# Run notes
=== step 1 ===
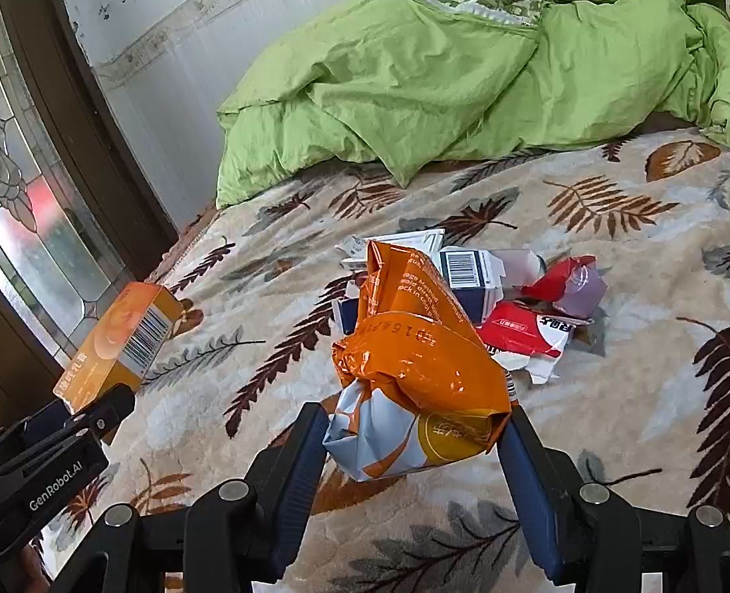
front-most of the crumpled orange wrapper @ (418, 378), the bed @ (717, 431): crumpled orange wrapper
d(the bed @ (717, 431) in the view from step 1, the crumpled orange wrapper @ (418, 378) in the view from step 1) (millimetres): 222
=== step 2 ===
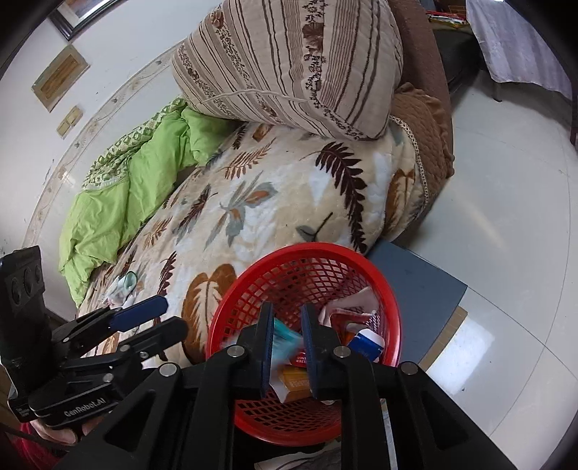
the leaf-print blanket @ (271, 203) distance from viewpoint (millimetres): 343
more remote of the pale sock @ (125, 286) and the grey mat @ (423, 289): pale sock
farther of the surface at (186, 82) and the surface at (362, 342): surface at (186, 82)
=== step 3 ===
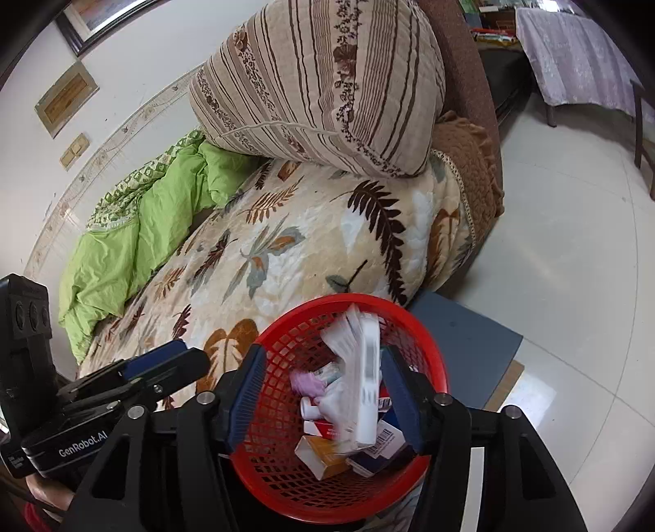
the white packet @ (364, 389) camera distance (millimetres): 214
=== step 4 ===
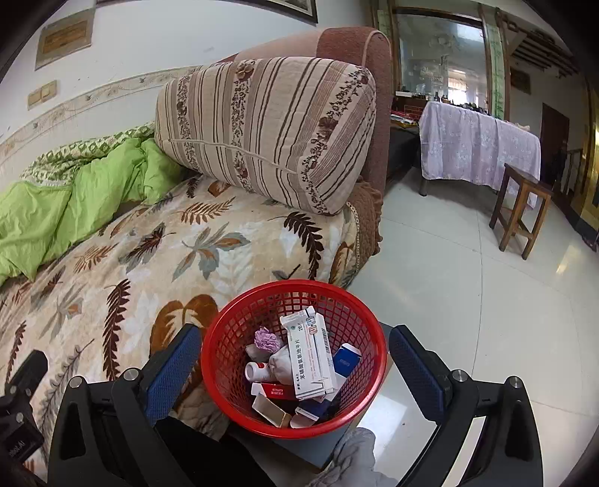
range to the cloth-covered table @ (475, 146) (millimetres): 1091
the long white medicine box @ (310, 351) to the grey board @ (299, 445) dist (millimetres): 178
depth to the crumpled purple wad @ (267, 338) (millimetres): 302
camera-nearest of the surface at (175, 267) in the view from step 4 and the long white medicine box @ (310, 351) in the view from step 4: long white medicine box @ (310, 351) in the view from step 4
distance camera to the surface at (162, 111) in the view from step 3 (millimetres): 767
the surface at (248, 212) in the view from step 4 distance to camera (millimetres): 516
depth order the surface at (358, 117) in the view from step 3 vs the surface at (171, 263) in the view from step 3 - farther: surface at (171, 263) in the view from step 3
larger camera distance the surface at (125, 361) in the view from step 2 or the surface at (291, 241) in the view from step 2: surface at (291, 241) in the view from step 2
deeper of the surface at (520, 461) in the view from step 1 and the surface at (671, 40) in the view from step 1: surface at (671, 40) in the view from step 1
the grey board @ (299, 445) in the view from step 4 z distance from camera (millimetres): 276
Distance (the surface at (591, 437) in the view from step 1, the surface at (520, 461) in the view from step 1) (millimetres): 171
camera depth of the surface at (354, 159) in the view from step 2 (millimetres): 311
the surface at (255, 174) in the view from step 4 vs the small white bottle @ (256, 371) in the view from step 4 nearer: small white bottle @ (256, 371) in the view from step 4
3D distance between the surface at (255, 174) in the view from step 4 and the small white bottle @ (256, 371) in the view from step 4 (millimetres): 428
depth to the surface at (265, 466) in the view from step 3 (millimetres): 195
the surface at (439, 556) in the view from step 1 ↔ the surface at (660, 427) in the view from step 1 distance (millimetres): 159
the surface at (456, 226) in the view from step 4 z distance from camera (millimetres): 1214
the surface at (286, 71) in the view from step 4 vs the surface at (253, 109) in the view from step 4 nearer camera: surface at (286, 71) in the view from step 4
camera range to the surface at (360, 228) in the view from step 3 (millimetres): 320
